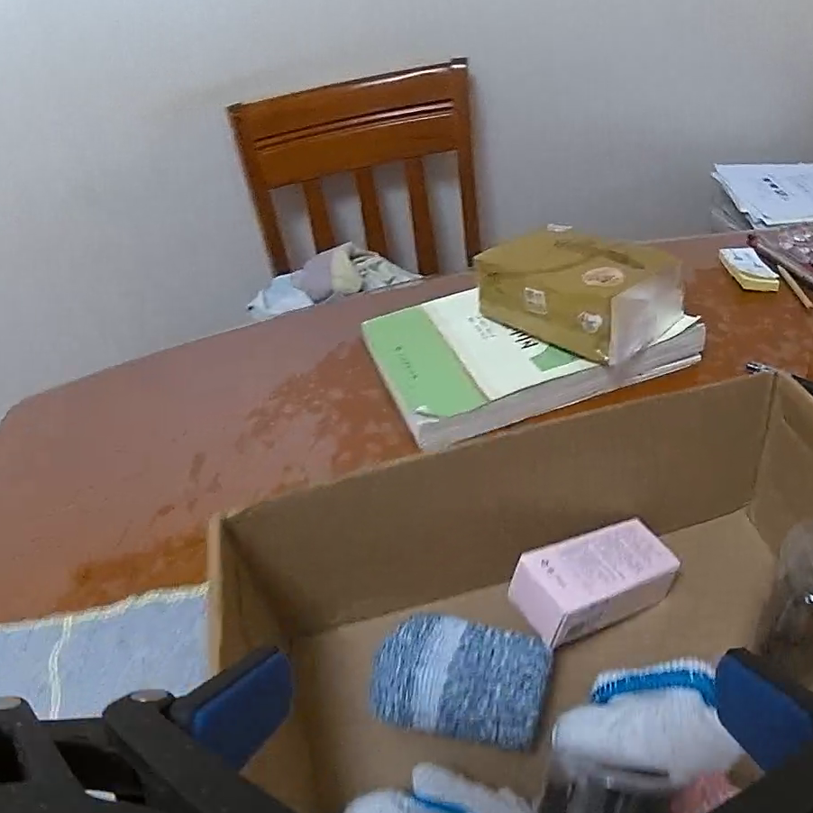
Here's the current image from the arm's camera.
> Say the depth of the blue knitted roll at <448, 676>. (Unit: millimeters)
289 mm or so.
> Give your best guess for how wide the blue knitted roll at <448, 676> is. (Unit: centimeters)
My estimate is 5.3 cm.
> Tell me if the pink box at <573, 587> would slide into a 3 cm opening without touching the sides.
no
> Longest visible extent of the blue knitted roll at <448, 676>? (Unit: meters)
It comes to about 0.079 m.
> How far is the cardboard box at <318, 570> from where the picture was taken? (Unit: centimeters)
Roughly 31.7 cm.
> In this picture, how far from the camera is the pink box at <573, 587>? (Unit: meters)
Maybe 0.312 m.
